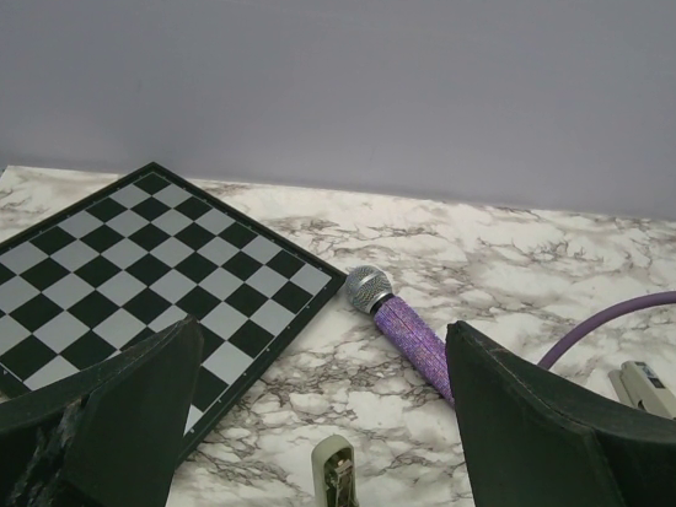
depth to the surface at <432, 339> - 50.5 cm
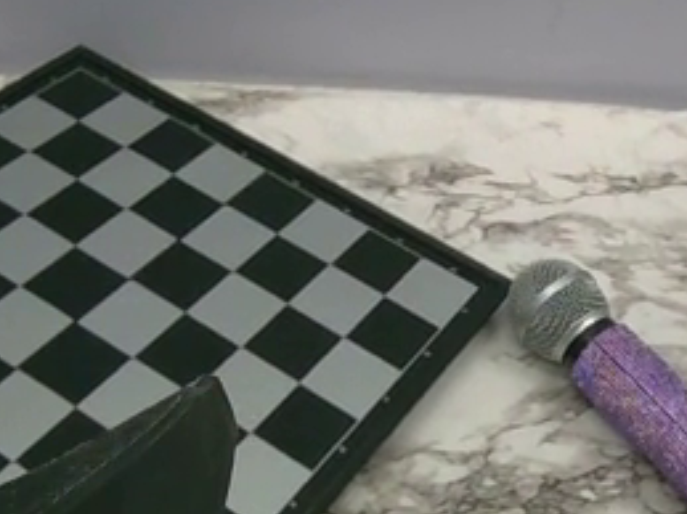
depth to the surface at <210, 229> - 58.1 cm
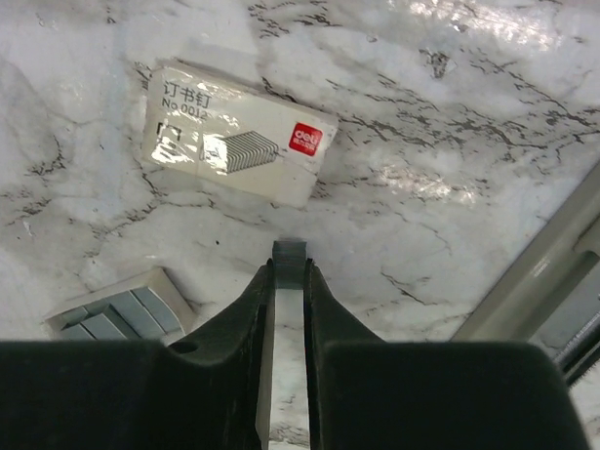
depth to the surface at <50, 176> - 14.1 cm
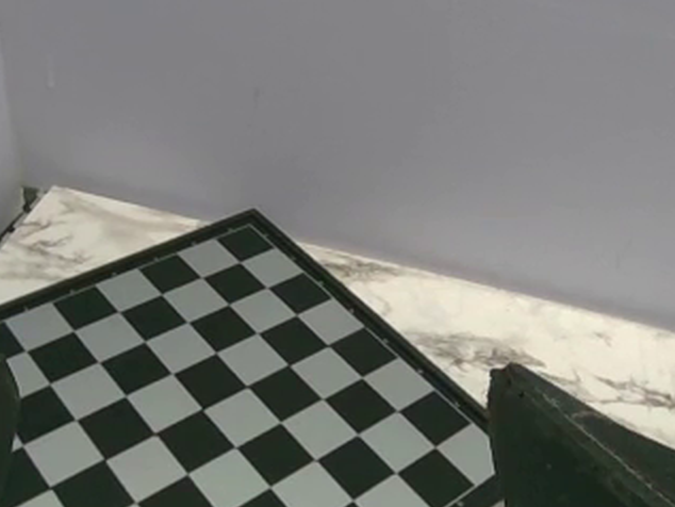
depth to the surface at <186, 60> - 64.9 cm
